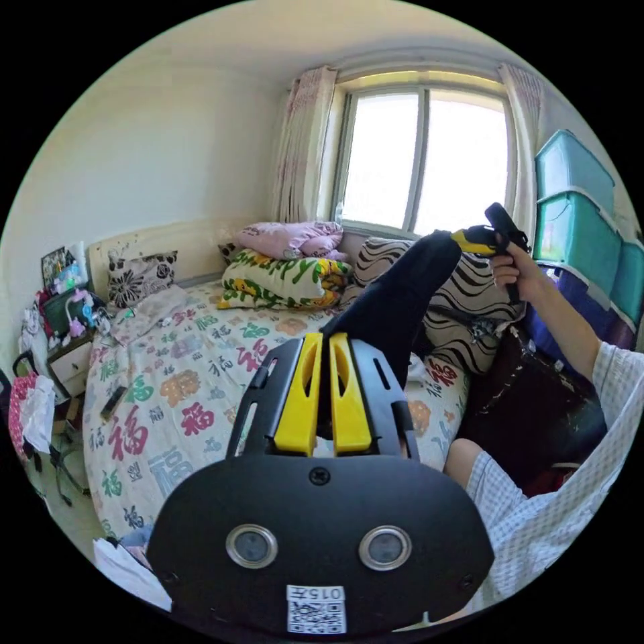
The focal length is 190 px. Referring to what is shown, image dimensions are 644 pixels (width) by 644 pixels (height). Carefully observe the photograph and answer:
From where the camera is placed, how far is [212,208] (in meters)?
1.572

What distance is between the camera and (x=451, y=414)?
70.7cm

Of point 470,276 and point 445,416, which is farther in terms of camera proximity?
point 470,276

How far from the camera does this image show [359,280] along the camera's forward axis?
4.523 ft

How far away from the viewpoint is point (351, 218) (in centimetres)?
174.5

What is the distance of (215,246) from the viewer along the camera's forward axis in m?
1.764

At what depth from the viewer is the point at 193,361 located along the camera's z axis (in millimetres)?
829

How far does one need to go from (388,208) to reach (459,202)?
647 millimetres

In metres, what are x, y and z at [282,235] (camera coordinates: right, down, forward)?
(-0.324, -0.702, 1.286)

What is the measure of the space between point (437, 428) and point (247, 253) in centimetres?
181.5

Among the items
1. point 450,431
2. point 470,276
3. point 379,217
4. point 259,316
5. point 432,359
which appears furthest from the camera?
point 379,217

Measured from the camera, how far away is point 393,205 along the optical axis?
1.430 metres

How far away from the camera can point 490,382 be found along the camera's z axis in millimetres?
787

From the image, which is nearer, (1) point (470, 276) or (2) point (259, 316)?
(1) point (470, 276)

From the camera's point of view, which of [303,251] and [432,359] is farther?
[303,251]

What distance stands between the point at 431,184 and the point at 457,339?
1.270m

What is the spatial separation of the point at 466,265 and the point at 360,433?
4.004 ft

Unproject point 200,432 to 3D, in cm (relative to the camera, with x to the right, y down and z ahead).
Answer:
(-45.7, 37.7, 53.5)

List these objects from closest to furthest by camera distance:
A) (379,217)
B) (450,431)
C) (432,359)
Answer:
(450,431)
(432,359)
(379,217)

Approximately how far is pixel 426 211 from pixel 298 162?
1.336 metres

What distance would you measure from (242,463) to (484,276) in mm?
1239

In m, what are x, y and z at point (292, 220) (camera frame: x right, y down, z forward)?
(-0.362, -1.158, 1.795)

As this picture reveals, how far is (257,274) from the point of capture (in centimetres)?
134.6
